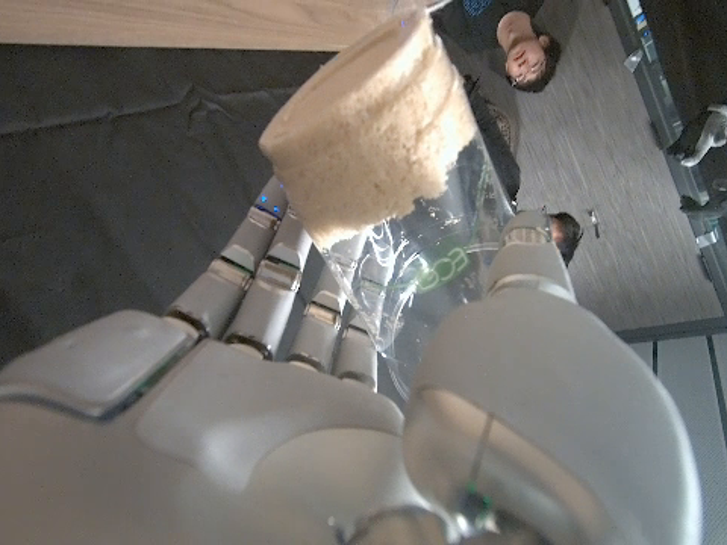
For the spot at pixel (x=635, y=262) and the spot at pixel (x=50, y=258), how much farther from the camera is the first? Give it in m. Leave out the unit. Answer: 1.53
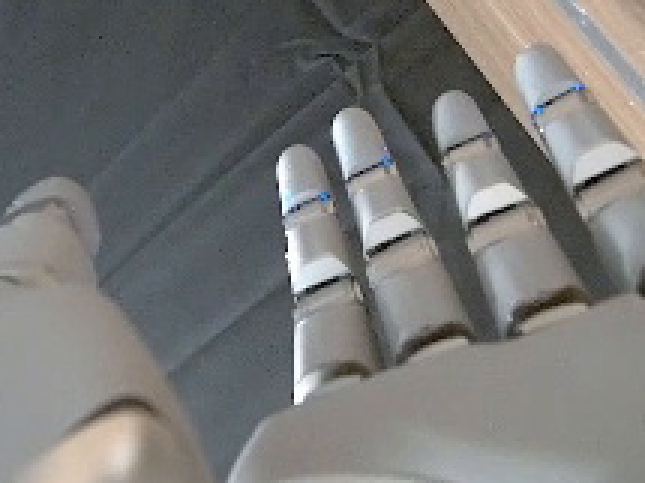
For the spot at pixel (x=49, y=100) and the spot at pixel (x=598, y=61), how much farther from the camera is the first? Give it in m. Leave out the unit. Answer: 0.41
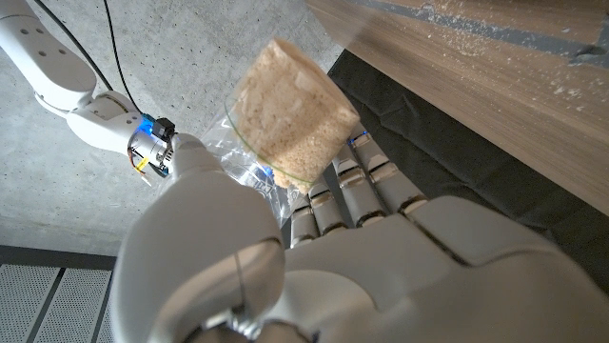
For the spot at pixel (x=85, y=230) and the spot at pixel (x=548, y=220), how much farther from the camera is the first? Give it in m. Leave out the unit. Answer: 0.73
